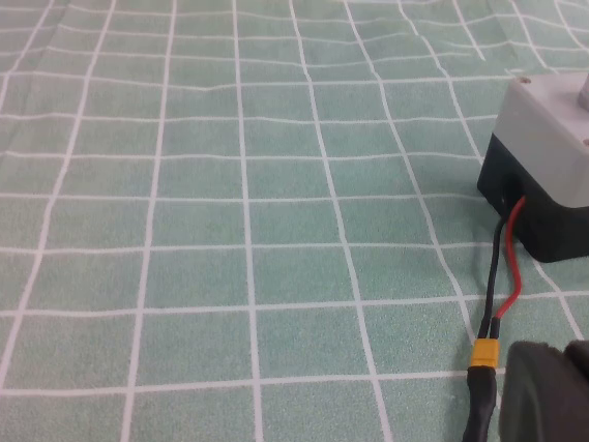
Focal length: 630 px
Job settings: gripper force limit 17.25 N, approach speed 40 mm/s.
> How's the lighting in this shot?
It's fairly even and bright enough to see the surface and wires clearly.
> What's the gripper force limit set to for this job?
17.25 N
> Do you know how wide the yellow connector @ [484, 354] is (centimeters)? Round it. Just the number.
1
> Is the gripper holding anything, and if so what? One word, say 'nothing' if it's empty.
Nothing
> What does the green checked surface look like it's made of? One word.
Fabric
